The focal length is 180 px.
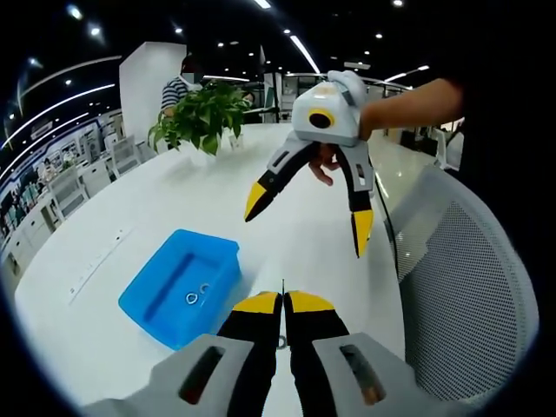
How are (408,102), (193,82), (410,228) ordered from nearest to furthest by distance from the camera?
(408,102) < (410,228) < (193,82)

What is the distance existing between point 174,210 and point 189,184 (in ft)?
0.49

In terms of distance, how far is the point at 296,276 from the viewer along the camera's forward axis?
0.26 m

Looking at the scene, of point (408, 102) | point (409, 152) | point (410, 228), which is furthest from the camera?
point (409, 152)

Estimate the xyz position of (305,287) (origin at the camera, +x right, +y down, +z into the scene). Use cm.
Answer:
(3.3, 11.0, 24.1)

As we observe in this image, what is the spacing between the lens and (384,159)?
3.15 metres

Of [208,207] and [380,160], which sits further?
[380,160]

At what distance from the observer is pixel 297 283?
24.6cm

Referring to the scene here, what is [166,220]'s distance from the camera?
1.248ft

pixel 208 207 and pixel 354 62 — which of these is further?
pixel 354 62

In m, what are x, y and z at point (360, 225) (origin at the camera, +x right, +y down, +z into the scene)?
(0.082, 0.017, 0.178)

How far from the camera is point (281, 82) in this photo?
16.845 feet

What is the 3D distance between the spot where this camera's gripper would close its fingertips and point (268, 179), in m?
0.15

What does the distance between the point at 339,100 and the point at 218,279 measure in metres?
0.24

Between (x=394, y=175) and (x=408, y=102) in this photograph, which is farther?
(x=394, y=175)

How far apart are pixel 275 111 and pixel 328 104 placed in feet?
6.29

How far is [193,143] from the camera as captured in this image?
538mm

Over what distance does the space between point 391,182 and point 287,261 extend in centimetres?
260.6

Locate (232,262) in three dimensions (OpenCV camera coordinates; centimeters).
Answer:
(-6.6, 7.2, 23.3)

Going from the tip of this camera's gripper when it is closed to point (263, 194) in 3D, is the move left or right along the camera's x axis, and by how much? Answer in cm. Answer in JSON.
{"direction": "left", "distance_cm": 2.5}

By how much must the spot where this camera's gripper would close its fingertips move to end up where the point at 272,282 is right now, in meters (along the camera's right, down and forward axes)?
(-0.017, 0.047, 0.134)

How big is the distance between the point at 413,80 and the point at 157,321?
6.93 meters

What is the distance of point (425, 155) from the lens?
368.5cm

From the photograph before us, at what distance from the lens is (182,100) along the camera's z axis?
55.0 centimetres

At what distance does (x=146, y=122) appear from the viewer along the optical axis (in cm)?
213.5

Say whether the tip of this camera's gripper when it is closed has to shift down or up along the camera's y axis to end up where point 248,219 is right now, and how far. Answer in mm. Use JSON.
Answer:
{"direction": "up", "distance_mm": 46}

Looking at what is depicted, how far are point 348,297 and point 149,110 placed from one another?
3.41m
